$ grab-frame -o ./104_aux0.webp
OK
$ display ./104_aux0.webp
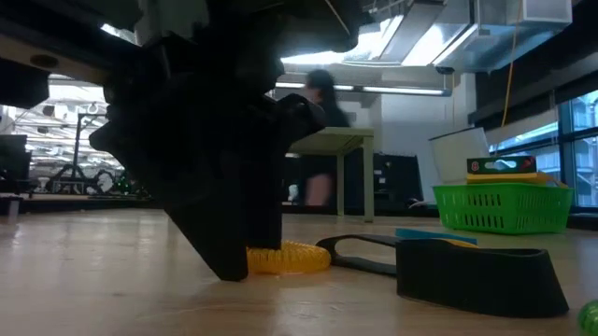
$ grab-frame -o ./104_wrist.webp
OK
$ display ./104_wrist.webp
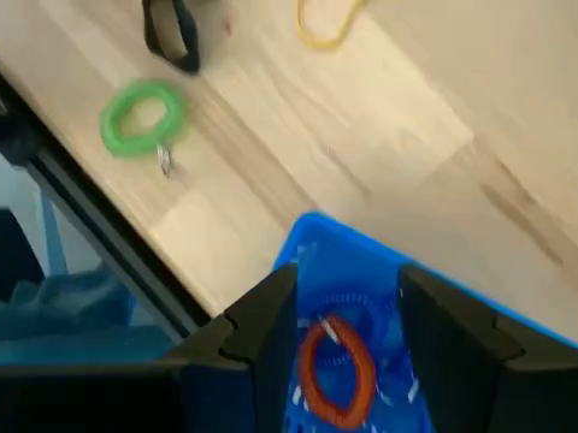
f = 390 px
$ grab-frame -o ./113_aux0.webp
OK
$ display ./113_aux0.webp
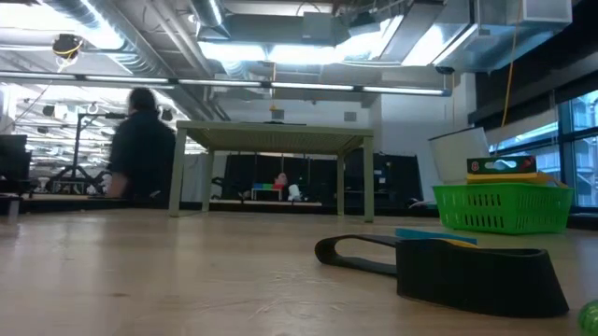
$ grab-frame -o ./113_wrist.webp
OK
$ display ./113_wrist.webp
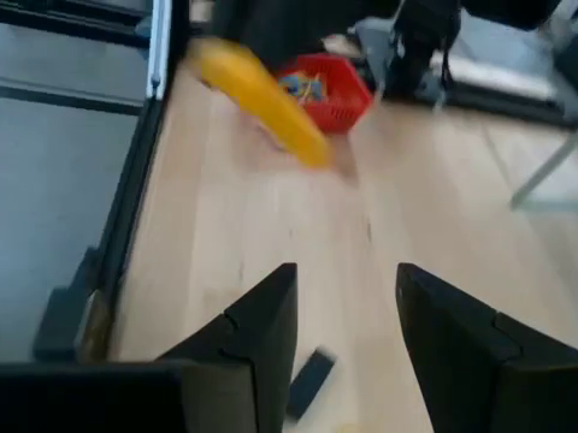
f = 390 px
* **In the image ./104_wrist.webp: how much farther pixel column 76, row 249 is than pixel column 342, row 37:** 931 millimetres
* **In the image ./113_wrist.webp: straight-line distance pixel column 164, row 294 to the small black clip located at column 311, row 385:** 143 millimetres
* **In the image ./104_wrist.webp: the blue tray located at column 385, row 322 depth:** 224 millimetres
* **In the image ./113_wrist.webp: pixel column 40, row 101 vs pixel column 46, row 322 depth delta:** 1377 millimetres
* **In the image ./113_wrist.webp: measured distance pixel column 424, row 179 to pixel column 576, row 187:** 280 millimetres
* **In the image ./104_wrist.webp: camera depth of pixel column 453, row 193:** 218 millimetres
